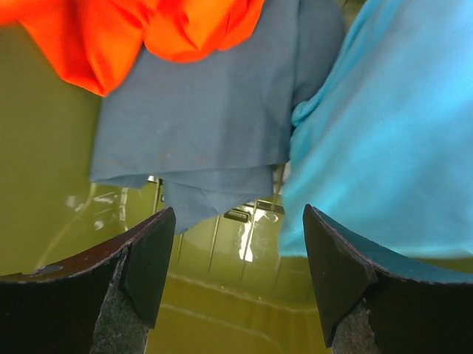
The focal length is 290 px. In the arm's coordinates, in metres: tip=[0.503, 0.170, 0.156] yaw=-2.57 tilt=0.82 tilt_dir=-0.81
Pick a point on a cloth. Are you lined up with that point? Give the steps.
Cloth: at (204, 125)
Where the gripper would land if lowered straight down: (261, 191)
Offset right in the picture ≈ -0.039 m
Offset up in the picture ≈ 0.052 m
Picture right, in the arm's axes = (cos(yaw), sin(yaw)) = (cos(-2.57), sin(-2.57)) = (-0.841, -0.541)
Picture up, in the arm's axes = (-sin(yaw), cos(yaw)) = (0.541, -0.841)
Move = offset right × picture right + offset up × picture up = -0.039 × (-0.841, -0.541) + 0.052 × (0.541, -0.841) = (0.061, -0.023) m
Goal = tip + move = (0.503, 0.170) + (0.061, -0.023) = (0.564, 0.147) m
Distance to move = √(0.061² + (-0.023)²) = 0.065 m
Lined up (within 0.02 m)? 0.065 ≥ 0.02, so no
